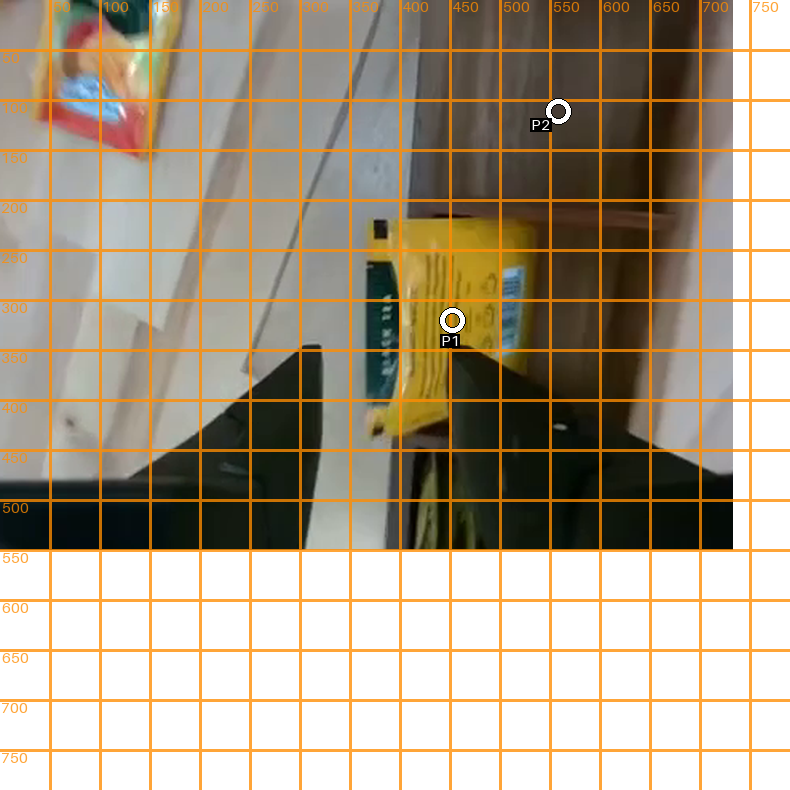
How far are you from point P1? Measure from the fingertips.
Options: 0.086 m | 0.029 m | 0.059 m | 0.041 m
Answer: 0.059 m
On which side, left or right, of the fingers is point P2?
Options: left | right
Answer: right
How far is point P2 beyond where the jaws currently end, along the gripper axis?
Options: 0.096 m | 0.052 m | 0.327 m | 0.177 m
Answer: 0.096 m
